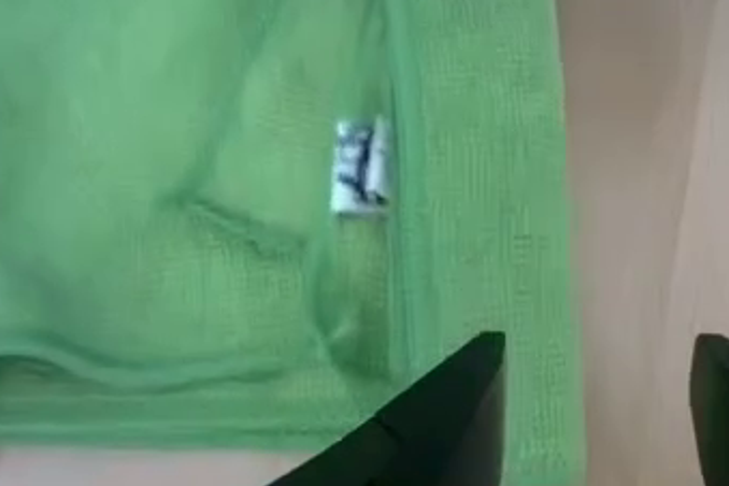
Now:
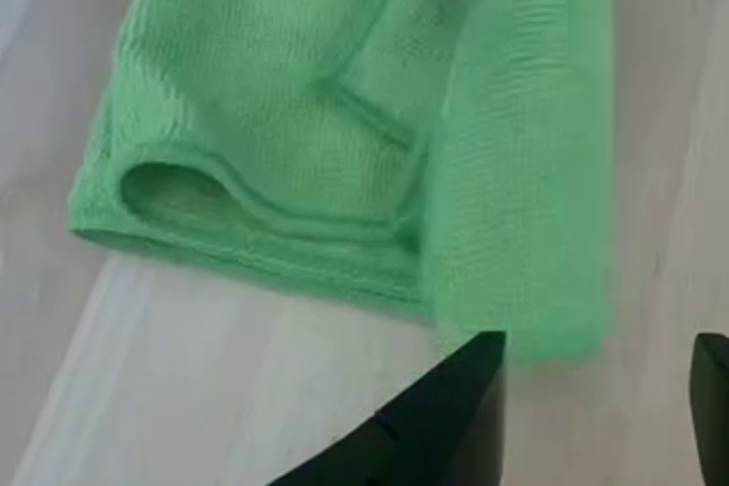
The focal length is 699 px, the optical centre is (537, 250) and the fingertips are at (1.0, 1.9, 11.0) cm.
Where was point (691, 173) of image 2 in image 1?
[695, 195]
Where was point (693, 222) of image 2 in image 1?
[700, 248]
